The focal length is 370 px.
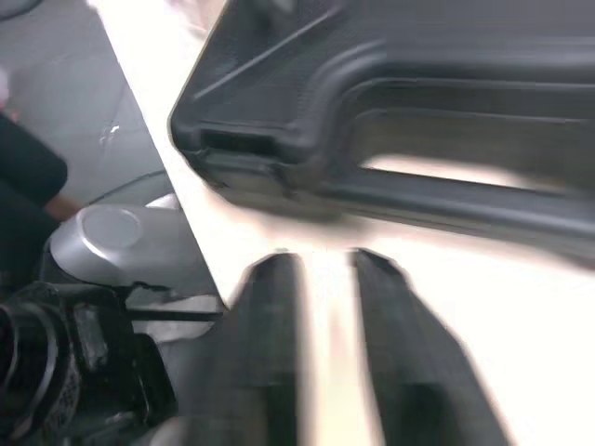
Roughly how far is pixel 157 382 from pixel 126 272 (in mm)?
112

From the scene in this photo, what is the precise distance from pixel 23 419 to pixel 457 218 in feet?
0.923

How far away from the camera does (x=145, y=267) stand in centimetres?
36.8

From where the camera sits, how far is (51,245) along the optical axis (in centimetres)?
35.0

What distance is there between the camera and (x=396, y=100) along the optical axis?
0.429ft

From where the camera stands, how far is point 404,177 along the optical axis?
0.408ft

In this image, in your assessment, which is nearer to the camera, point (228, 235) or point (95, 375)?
point (228, 235)

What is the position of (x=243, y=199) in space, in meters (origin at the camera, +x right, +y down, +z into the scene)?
(-0.025, -0.012, 0.173)

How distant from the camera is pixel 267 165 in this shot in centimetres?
13.3

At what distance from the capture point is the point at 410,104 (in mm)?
130

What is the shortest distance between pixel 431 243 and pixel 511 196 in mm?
40

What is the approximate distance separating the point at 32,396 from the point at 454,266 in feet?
0.868

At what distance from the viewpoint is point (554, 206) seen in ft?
0.357

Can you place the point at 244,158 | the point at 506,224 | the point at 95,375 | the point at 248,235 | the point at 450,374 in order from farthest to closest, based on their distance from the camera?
the point at 95,375
the point at 248,235
the point at 244,158
the point at 506,224
the point at 450,374

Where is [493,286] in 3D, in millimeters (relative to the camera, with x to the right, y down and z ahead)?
(73, 23, 134)

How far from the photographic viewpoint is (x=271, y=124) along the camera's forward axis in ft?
0.415

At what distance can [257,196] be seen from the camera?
0.509 ft

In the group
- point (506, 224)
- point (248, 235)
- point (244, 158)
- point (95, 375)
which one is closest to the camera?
point (506, 224)

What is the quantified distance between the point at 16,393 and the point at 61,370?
0.025 metres

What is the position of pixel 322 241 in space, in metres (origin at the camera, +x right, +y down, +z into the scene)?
(0.011, 0.007, 0.165)

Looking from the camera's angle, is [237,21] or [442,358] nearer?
[442,358]

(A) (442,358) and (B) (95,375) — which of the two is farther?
(B) (95,375)
